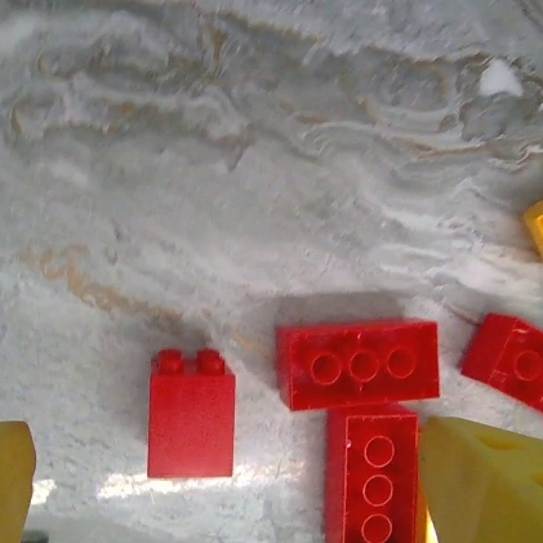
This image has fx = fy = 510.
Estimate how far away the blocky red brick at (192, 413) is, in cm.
18.4
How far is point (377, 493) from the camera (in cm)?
21.0
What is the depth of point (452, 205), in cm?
23.2
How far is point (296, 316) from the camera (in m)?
0.223
